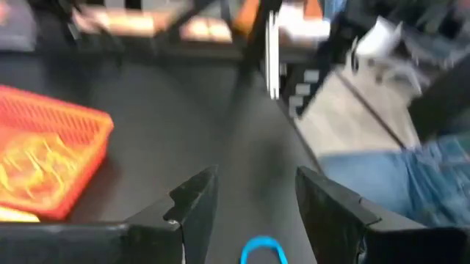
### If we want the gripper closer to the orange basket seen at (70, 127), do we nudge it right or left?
Left

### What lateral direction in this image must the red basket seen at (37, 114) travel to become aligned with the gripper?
Right

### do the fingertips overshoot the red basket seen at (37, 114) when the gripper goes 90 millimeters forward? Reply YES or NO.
NO

